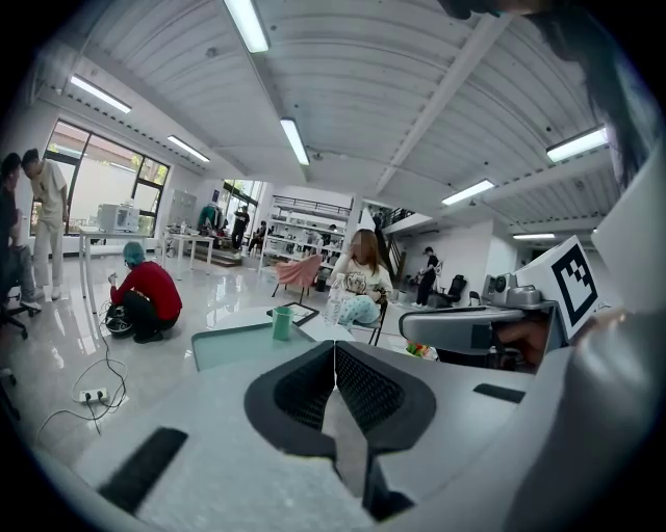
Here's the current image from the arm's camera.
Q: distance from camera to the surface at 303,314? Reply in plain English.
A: Maybe 0.68 m.
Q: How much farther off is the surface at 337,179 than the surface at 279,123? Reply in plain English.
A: My estimate is 1.83 m.
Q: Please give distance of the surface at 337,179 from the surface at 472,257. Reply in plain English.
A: approx 4.37 m
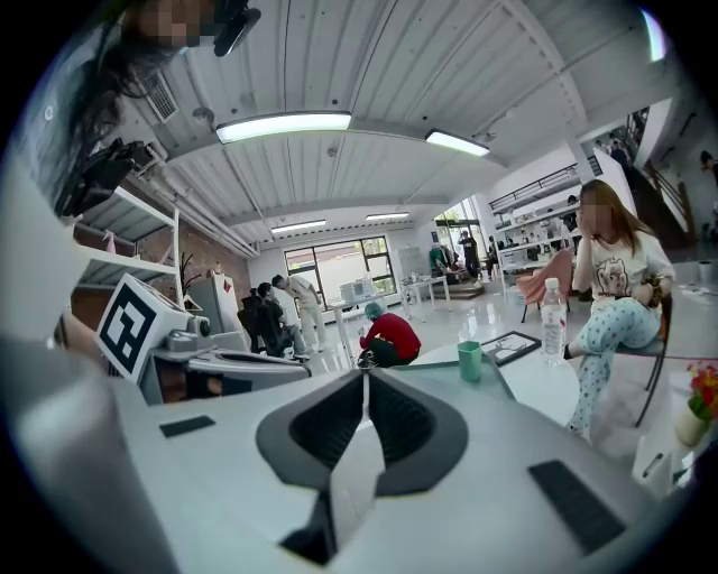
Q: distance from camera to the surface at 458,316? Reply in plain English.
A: Maybe 2.83 m.
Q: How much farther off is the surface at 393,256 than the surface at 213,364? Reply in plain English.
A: My estimate is 4.63 m.
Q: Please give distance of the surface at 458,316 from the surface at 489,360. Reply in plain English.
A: approx 2.79 m
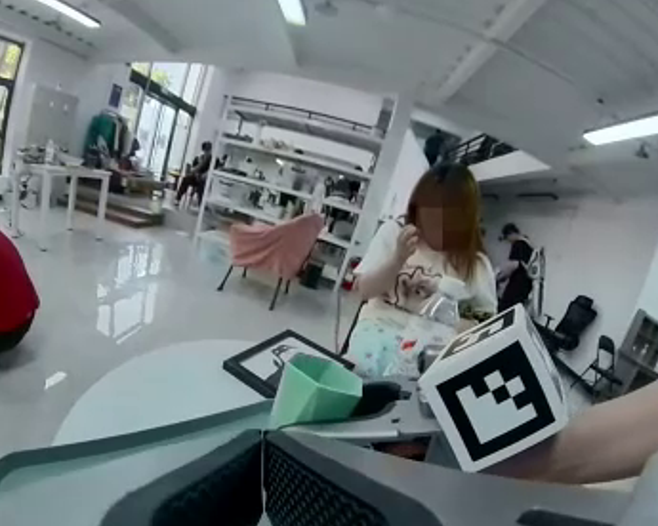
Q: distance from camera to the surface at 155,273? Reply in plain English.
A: Maybe 2.20 m.
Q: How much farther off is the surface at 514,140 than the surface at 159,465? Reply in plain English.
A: My estimate is 3.44 m.
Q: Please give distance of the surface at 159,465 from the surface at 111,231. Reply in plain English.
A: approx 3.60 m
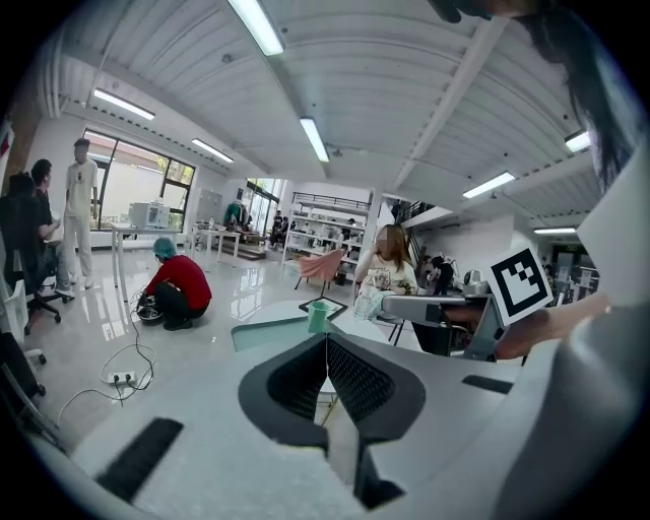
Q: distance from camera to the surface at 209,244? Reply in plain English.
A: Maybe 2.31 m.
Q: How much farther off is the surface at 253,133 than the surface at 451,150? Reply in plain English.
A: My estimate is 0.67 m.
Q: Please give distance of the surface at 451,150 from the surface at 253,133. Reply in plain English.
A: approx 3.63 m
